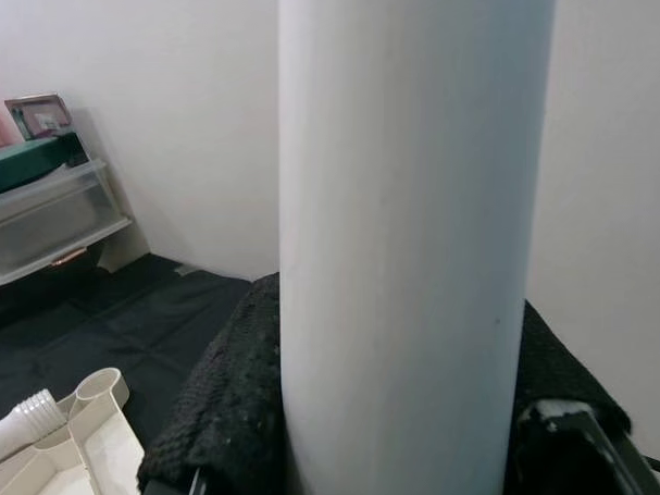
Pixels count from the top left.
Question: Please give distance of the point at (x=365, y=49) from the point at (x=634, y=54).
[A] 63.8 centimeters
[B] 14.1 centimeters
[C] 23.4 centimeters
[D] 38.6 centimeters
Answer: D

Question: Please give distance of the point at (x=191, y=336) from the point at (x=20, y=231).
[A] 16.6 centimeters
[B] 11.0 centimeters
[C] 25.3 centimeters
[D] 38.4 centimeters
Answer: D

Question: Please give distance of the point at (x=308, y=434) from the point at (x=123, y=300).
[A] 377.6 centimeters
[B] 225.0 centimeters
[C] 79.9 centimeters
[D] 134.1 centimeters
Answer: C

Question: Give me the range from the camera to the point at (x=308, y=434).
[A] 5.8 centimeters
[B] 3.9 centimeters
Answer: A

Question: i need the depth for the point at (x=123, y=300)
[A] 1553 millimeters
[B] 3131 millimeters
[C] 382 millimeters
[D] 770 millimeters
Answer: D

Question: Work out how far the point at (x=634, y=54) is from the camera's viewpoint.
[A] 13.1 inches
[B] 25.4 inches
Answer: A

